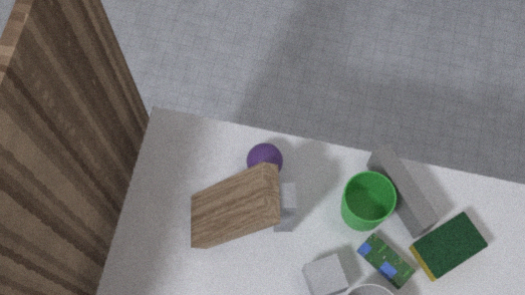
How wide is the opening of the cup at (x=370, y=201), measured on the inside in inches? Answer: 3.3
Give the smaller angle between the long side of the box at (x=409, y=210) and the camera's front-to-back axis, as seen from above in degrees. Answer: 29
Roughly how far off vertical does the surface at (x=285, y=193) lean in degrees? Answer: 90
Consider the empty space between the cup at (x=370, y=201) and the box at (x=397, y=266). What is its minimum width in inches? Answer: 0.3
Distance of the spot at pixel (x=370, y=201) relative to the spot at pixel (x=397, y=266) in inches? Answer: 5.1
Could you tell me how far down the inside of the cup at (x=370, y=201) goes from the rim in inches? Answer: 3.4
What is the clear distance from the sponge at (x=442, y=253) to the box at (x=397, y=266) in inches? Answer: 0.8
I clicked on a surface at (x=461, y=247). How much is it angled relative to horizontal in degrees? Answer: 0
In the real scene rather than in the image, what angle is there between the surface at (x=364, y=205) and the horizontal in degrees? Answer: 0
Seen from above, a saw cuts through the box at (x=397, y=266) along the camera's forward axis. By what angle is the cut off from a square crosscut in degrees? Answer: 45
